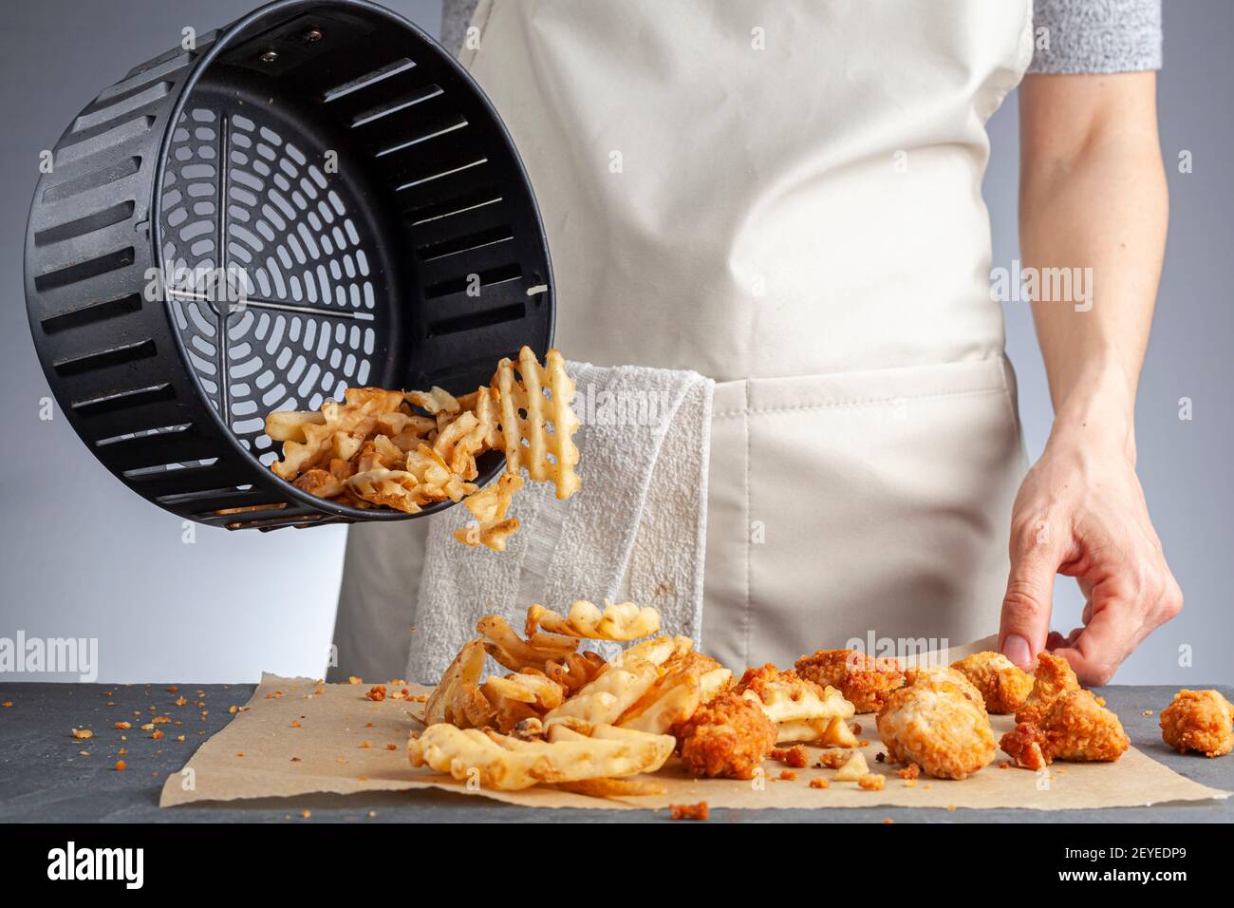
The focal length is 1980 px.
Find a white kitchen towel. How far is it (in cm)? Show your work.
Pixel: (591, 525)
Edges: (406, 676), (710, 419)
Size in the image = √((710 − 406)² + (676 − 419)²) = 398 px
Actual size ≈ 21.3 cm
Distance = focal length × actual size / size in the image = 1980 × 21.3 / 398 = 106.0 cm
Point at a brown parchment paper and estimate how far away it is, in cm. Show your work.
Pixel: (389, 767)
Edges: (196, 752), (1218, 797)
Size in the image = √((1218 − 196)² + (797 − 752)²) = 1023 px
Actual size ≈ 41.6 cm
Distance = focal length × actual size / size in the image = 1980 × 41.6 / 1023 = 80.5 cm
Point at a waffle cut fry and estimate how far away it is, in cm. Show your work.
Pixel: (538, 755)
Edges: (410, 755), (671, 750)
Size in the image = √((671 − 410)² + (755 − 750)²) = 261 px
Actual size ≈ 10.1 cm
Distance = focal length × actual size / size in the image = 1980 × 10.1 / 261 = 76.6 cm
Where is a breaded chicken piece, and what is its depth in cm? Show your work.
Pixel: (937, 729)
Edges: (884, 706), (994, 754)
Size in the image = √((994 − 884)² + (754 − 706)²) = 120 px
Actual size ≈ 4.9 cm
Distance = focal length × actual size / size in the image = 1980 × 4.9 / 120 = 80.8 cm
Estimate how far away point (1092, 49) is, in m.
1.170
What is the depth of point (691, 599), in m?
1.050
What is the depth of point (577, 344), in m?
1.107
